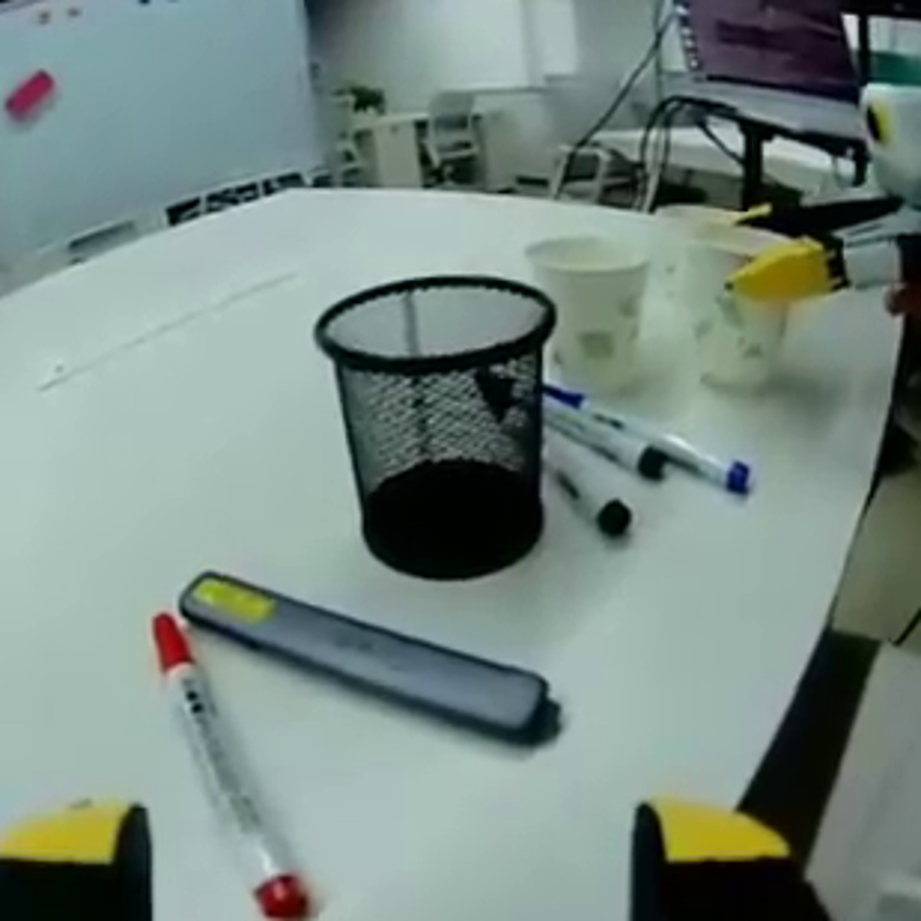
The breadth of the pen holder @ (430, 430) is about 70 millimetres.
The longest measurement of the pen holder @ (430, 430) is around 127 millimetres.
Looking at the pen holder @ (430, 430) and the red-capped whiteboard marker @ (284, 901), the one further back is the pen holder.
